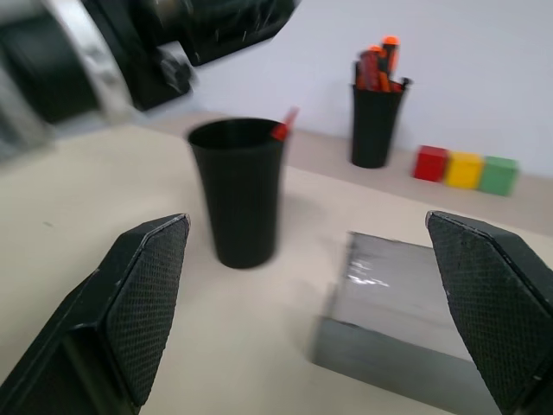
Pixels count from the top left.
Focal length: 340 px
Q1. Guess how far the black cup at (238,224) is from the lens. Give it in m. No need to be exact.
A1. About 0.27m.

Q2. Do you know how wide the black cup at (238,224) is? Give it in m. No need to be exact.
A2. About 0.06m.

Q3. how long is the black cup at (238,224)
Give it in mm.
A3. About 127mm.

